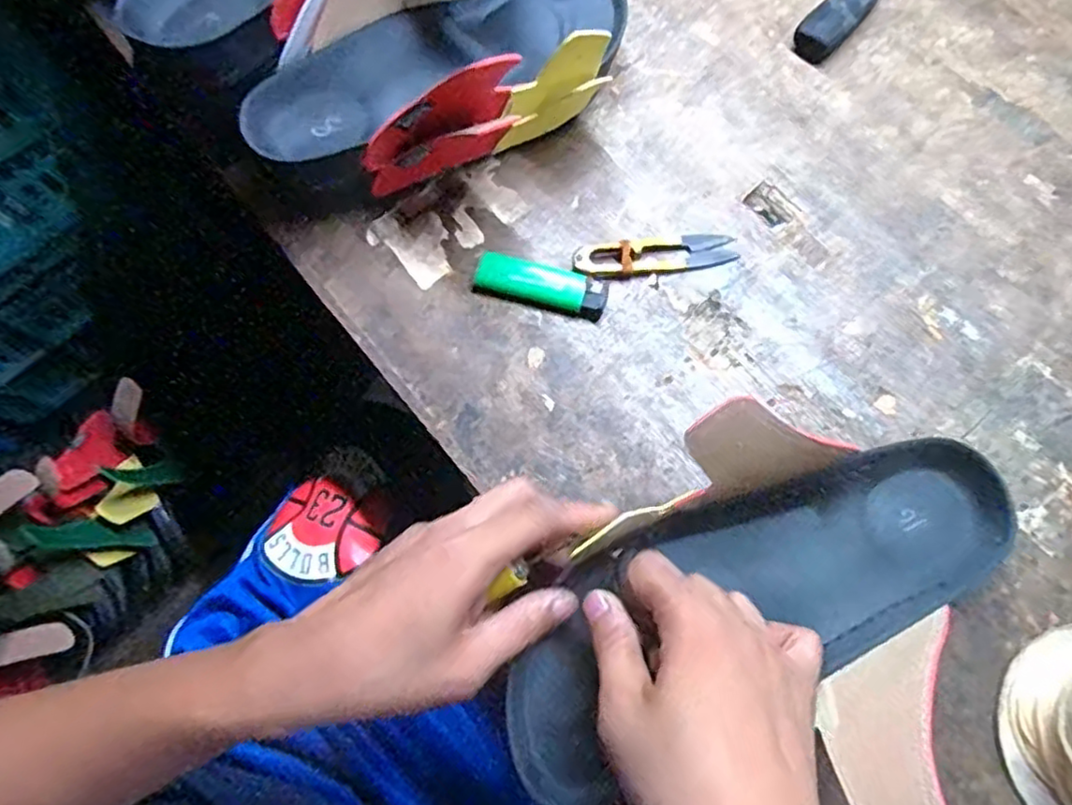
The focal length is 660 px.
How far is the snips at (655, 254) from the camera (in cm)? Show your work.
Opposite edges: (572, 268), (734, 249)
Physical size ≈ 10.3 cm
Size in pixels = √((734 − 572)² + (268 − 249)²) = 163 px
Distance from the camera = focal length × physical size / size in pixels = 660 × 10.3 / 163 = 41.7 cm
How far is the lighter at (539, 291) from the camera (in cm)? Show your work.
Opposite edges: (475, 268), (606, 302)
Physical size ≈ 8.3 cm
Size in pixels = √((606 − 475)² + (302 − 268)²) = 135 px
Distance from the camera = focal length × physical size / size in pixels = 660 × 8.3 / 135 = 40.6 cm
